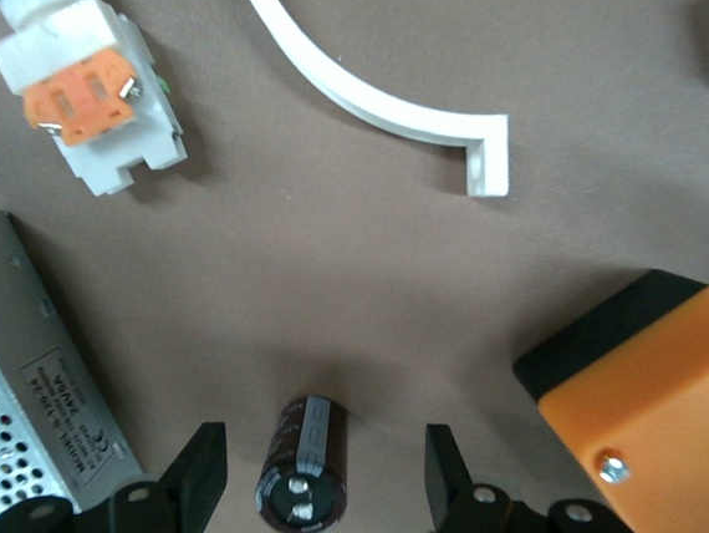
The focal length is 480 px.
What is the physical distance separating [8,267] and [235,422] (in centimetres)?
10.1

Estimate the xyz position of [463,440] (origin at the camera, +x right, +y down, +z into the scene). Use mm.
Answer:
(46, 73, 199)

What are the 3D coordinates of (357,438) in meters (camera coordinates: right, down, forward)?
(0.001, 0.072, 0.199)

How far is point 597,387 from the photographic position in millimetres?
150

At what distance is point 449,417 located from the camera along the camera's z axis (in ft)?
0.646

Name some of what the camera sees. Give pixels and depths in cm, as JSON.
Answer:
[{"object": "capacitor", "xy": [304, 462], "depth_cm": 15.1}]

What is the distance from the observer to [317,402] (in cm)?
18.9

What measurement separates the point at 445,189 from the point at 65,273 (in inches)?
5.80

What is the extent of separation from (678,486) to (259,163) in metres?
0.166

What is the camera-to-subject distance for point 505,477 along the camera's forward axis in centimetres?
20.3

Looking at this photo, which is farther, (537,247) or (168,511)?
(537,247)

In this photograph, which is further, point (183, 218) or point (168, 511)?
point (183, 218)

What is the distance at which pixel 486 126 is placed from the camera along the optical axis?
15.0cm

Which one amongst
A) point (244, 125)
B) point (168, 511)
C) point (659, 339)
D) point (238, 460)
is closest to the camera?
point (168, 511)

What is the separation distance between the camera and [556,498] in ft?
0.673

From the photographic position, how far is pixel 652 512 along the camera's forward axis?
0.135 meters

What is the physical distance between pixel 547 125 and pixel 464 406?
113mm

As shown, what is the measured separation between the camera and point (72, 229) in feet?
0.591
